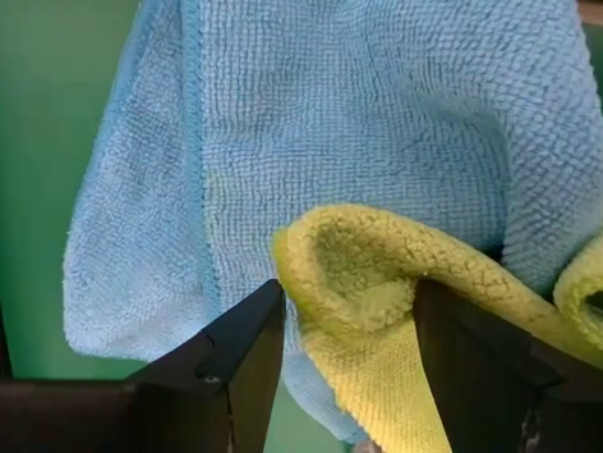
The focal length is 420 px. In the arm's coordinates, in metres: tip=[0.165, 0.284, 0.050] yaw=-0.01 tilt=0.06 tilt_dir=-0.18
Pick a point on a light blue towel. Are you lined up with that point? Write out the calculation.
Light blue towel: at (400, 101)
Spot straight below the gripper: (338, 299)
Gap right in the picture ≈ 0.018 m
Gap up in the picture ≈ 0.049 m
Picture right, in the arm's axes = (cos(yaw), sin(yaw)) = (cos(-0.01), sin(-0.01)) = (1.000, -0.010)
Picture up, in the arm's axes = (-sin(yaw), cos(yaw)) = (0.010, 1.000)
Move = gap right * picture right + gap up * picture up = 0.018 * (1.000, -0.010) + 0.049 * (0.010, 1.000) = (0.018, 0.049) m
Target = tip + move = (0.165, 0.284) + (0.018, 0.049) = (0.183, 0.333) m
Distance to move = sqrt(0.018^2 + 0.049^2) = 0.052 m
Lined up (within 0.02 m)? 0.052 >= 0.02, so no
